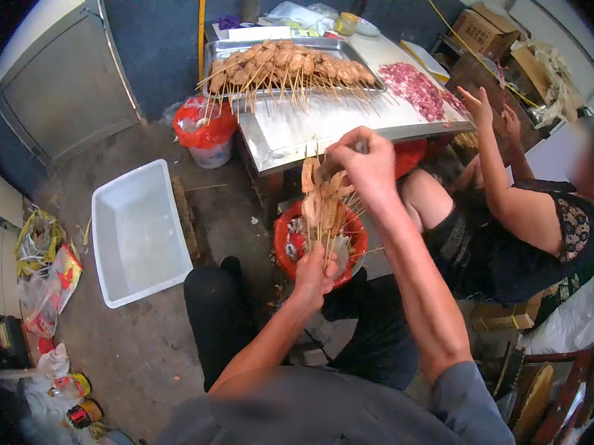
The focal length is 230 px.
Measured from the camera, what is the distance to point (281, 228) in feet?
2.071

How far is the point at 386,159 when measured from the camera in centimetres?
26.8

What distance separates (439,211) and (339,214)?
38.6 centimetres

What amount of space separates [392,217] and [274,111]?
36.2cm

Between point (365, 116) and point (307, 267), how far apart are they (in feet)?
1.289

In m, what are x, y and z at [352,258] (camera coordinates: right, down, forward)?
(0.159, 0.103, 0.641)

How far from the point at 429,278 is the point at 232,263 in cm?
69.5

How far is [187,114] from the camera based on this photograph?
755mm

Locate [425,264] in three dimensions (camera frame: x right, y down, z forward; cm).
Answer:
(15.7, 5.1, 24.5)

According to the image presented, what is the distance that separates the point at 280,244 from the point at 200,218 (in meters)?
0.455

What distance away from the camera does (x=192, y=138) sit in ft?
2.272

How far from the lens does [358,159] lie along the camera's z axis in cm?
26.3

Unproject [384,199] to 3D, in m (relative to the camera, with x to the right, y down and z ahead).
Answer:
(0.104, -0.028, 0.257)

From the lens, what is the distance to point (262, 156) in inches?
16.74

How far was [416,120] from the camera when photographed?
54.1 centimetres

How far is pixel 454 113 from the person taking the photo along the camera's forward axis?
2.021 ft

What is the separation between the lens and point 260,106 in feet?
1.536
